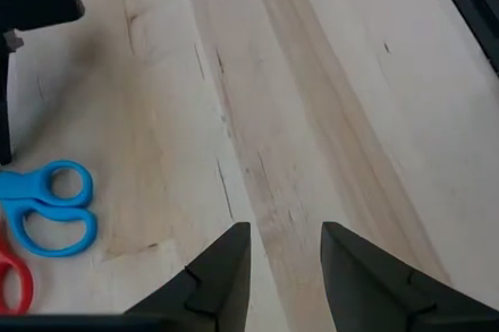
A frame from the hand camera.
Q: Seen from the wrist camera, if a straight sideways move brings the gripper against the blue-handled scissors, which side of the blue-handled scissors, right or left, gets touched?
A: right
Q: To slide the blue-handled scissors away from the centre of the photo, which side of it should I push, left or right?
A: right
